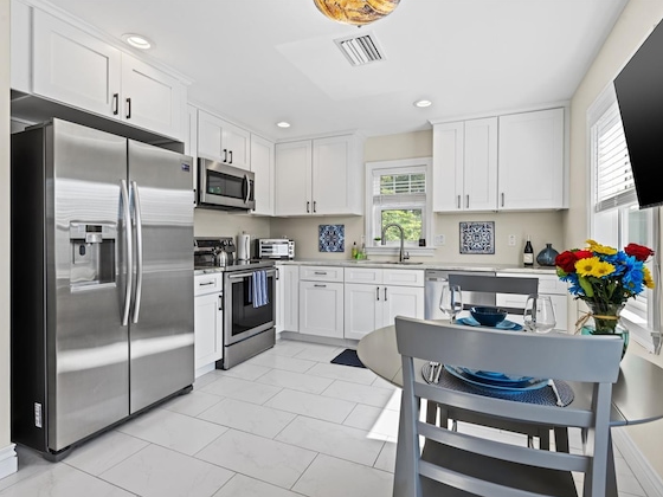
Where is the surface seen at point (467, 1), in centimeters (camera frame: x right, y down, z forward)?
(73, -133, 200)

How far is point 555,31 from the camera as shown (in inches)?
88.7

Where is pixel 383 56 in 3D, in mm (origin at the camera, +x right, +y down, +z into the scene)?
(357, -1324, 2559)

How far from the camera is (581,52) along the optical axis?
250 centimetres

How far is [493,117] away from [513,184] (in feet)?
2.26

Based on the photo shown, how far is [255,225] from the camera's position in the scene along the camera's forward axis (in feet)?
15.9

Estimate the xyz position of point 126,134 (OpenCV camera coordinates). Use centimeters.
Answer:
(-156, -87, 287)

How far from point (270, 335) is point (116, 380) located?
1893mm

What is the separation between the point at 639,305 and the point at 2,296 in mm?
3314

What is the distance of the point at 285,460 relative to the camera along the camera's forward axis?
1995mm

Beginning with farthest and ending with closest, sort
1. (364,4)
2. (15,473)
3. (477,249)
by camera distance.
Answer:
(477,249)
(15,473)
(364,4)

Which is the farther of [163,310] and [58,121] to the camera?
[163,310]

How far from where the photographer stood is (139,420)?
2.45 metres

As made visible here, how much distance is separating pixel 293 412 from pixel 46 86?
2442 millimetres

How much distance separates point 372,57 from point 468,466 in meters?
2.47

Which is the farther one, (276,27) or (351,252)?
(351,252)

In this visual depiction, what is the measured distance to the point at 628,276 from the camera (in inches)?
41.3

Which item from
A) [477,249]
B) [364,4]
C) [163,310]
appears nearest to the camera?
[364,4]

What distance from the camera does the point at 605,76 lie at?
2.36 m

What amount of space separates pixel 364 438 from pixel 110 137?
233 centimetres

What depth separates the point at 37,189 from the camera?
199 cm

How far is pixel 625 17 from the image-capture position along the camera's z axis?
2.01 m

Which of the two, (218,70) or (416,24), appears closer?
(416,24)
